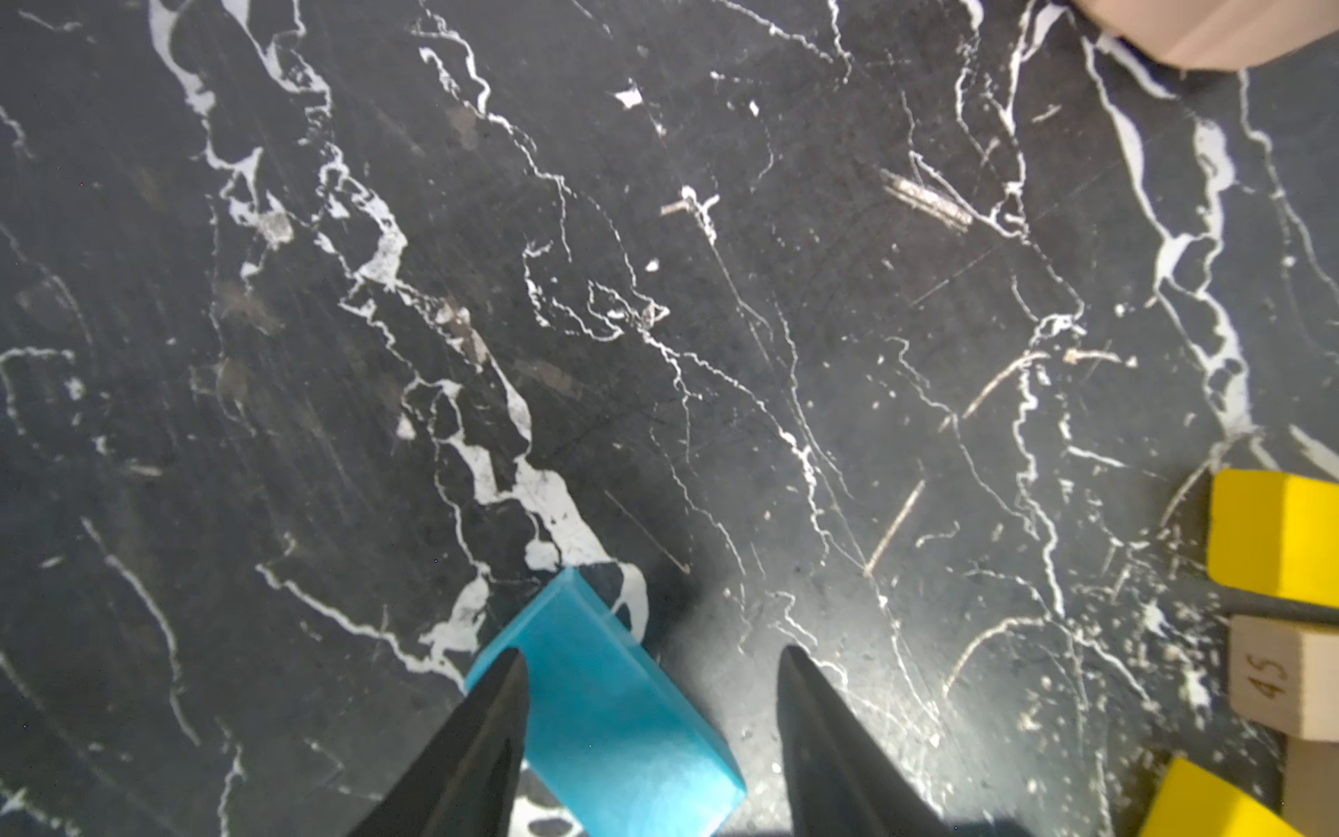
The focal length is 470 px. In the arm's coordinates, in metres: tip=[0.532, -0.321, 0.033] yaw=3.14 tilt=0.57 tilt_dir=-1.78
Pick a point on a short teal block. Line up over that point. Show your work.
Short teal block: pixel (616, 724)
Where the gripper would land: (652, 658)
Offset right in the picture: about -0.008 m
Offset up in the picture: about -0.011 m
Picture right, in the arm's axes = (cos(yaw), sin(yaw)) = (cos(3.14), sin(3.14)) = (-1.000, 0.002)
Picture up, in the arm's axes = (-sin(yaw), cos(yaw)) = (-0.002, -1.000)
Move = offset right * picture right + offset up * picture up = -0.008 * (-1.000, 0.002) + (-0.011) * (-0.002, -1.000) = (0.008, 0.011) m
New position = tip + move = (0.532, -0.321) + (0.008, 0.011) = (0.540, -0.310) m
Distance to move = sqrt(0.008^2 + 0.011^2) = 0.014 m
Lined up already (within 0.02 m)? 0.014 < 0.02, so yes
